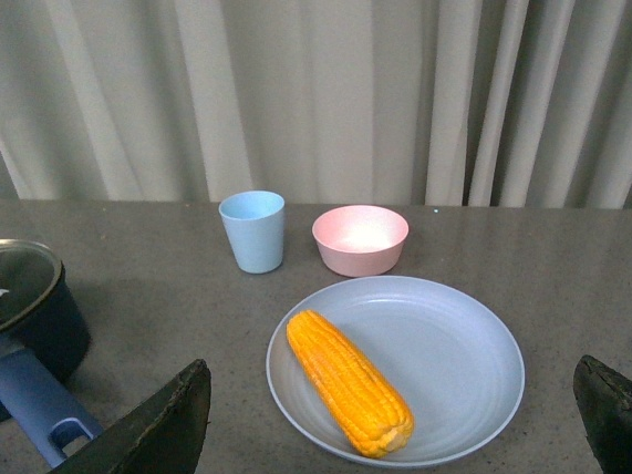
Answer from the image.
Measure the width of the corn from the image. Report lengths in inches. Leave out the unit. 1.9
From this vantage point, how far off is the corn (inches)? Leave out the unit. 13.4
